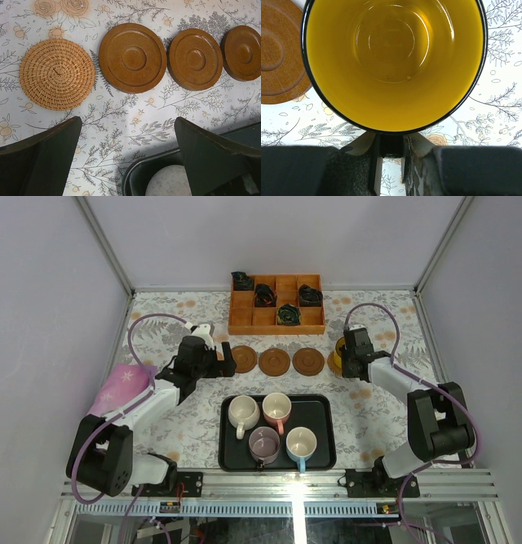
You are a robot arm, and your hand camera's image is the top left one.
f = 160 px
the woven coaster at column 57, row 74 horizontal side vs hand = left
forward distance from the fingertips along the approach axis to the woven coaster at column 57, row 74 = 85 mm
